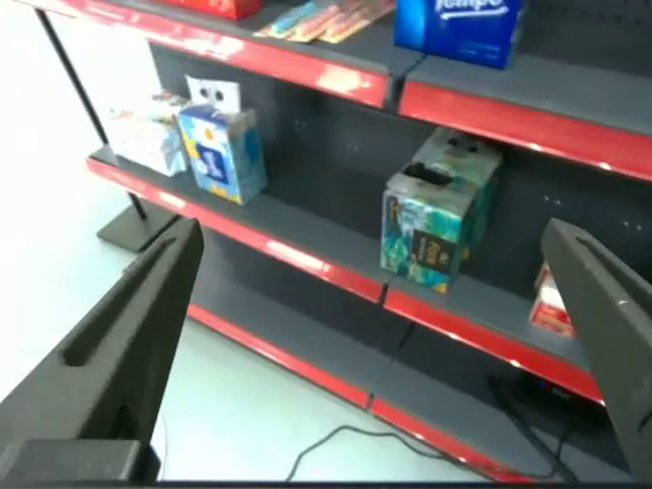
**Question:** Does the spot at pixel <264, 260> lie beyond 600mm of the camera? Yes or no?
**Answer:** Yes.

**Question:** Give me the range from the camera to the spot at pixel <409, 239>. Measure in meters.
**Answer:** It's about 0.739m away.

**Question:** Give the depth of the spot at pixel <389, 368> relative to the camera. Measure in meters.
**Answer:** It's about 1.055m away.

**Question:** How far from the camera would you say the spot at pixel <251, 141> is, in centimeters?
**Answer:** 90.7cm.

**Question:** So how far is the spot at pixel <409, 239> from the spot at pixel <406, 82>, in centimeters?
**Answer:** Best guess: 28.1cm.

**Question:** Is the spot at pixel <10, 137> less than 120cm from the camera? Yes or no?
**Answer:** No.

